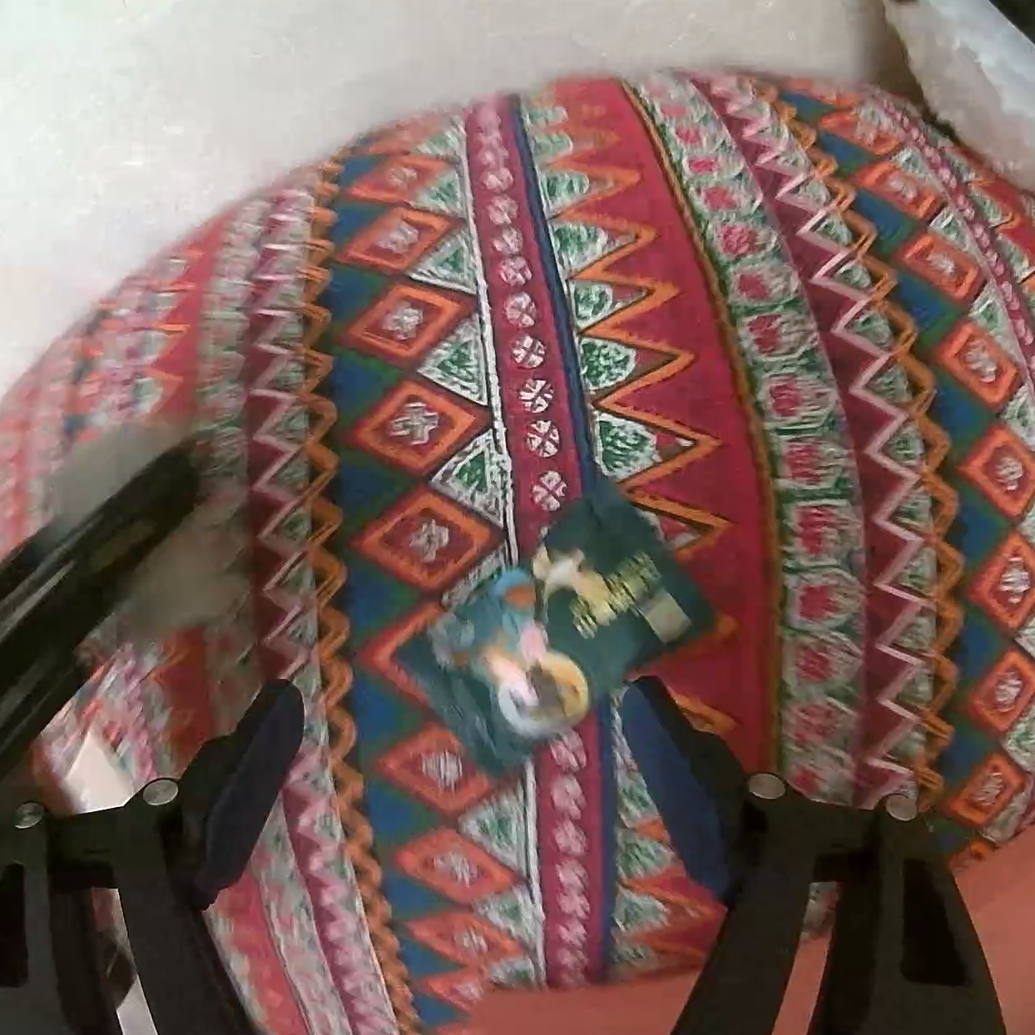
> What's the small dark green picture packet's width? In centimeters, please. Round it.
6
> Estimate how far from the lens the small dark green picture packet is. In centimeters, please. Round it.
16
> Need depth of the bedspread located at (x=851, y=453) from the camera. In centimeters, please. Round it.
14
